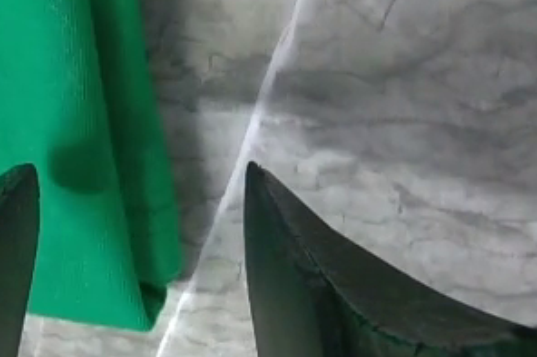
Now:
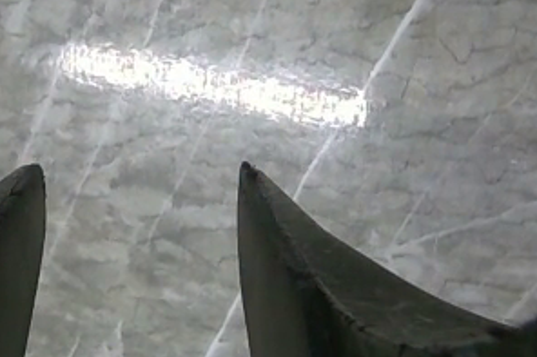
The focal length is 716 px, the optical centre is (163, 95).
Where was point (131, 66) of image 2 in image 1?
out of view
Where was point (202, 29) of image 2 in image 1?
hidden
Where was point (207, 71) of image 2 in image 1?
hidden
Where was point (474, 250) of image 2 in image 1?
out of view
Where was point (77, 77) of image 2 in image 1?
out of view
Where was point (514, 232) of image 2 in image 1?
out of view
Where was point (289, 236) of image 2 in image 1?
on the gripper
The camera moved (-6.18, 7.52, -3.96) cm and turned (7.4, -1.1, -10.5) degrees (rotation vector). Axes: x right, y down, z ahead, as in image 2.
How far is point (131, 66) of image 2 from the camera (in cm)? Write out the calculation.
In image 1: out of view, so can't triangulate
Estimated depth: about 26.3 cm
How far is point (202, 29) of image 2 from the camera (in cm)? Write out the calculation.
In image 1: hidden, so can't triangulate
Estimated depth: about 24.6 cm
